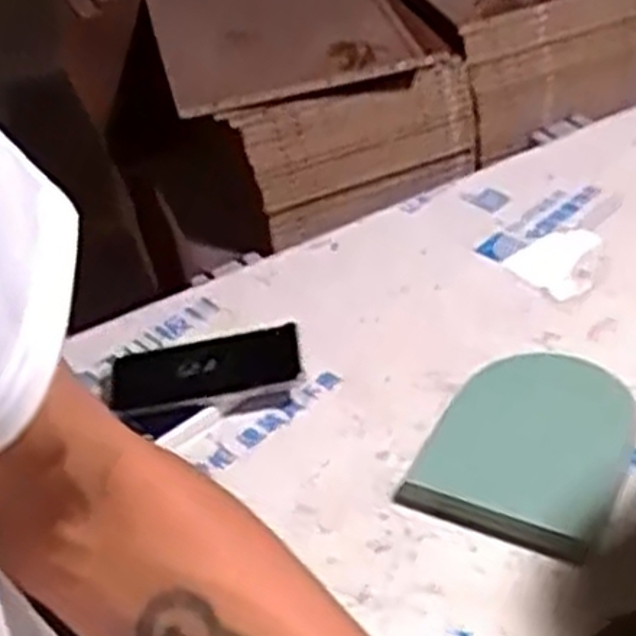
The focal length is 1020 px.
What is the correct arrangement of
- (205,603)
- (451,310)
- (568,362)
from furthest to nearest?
(451,310) > (568,362) > (205,603)

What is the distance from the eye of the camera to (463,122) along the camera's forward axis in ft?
4.646

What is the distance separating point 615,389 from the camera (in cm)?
79.0

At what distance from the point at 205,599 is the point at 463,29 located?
1.078 meters

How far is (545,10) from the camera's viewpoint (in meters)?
1.372

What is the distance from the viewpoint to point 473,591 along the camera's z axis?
695mm

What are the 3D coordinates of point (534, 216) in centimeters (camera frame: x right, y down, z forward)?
(20.6, -9.7, 96.5)

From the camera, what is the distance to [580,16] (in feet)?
4.565

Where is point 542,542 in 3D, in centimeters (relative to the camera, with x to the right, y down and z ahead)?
(15.7, 15.7, 70.7)

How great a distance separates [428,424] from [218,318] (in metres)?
0.238

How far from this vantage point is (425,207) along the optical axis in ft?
3.288

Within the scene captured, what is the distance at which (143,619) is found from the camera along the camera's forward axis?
409 mm

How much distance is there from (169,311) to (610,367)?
1.338 feet

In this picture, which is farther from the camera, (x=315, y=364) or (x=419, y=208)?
(x=419, y=208)

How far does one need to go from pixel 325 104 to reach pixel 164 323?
0.505 m

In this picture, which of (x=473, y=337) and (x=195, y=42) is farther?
(x=195, y=42)

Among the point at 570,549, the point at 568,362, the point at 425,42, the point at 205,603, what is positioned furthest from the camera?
the point at 425,42

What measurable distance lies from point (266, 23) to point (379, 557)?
1.055 metres

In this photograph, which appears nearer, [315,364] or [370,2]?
[315,364]

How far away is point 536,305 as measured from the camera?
0.902 metres

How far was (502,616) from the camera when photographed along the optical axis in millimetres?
681

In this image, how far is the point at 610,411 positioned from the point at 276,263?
0.364 metres

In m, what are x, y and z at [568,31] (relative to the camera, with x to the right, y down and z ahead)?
(0.351, -0.402, 1.412)
